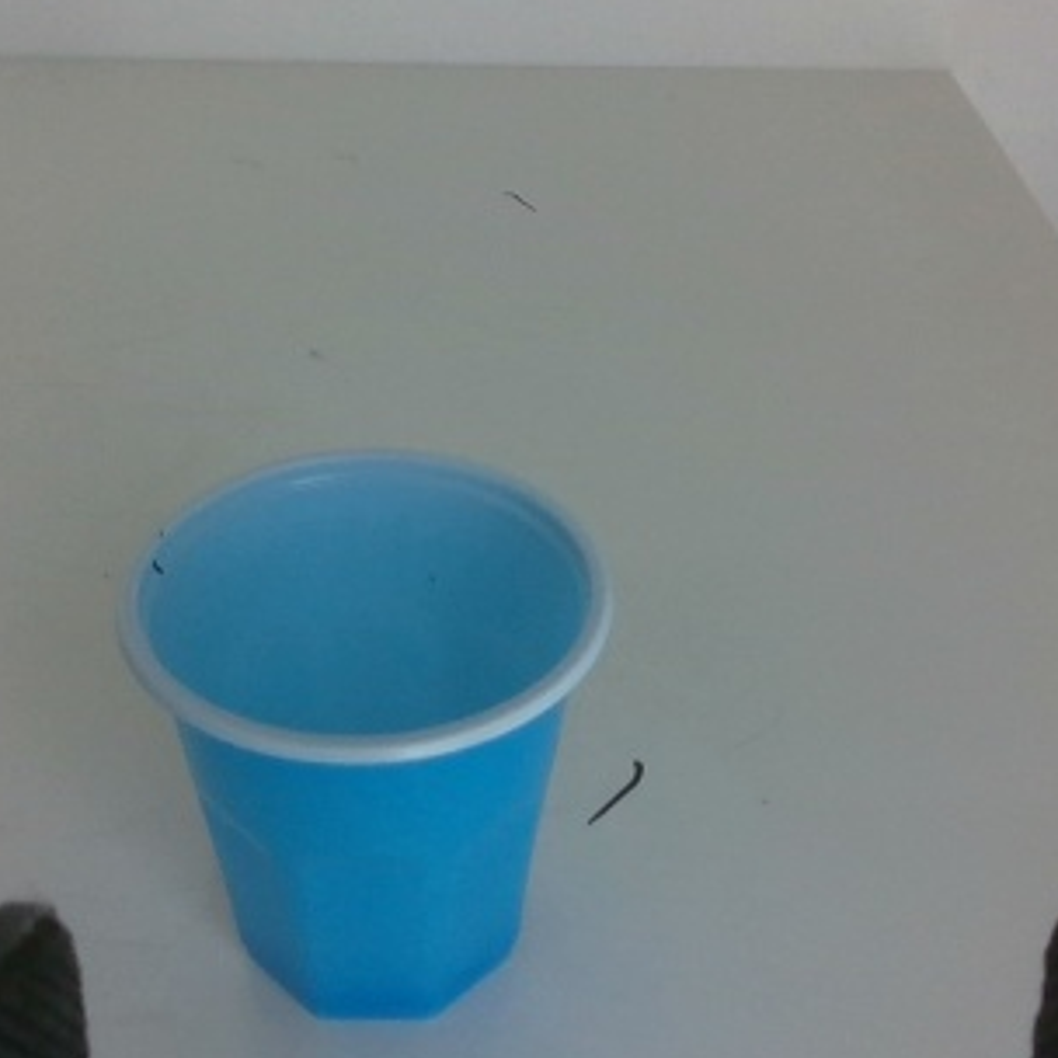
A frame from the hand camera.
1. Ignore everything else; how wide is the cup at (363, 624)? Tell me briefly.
6.4 cm, roughly.
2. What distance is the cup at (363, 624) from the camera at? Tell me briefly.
About 27.8 cm.
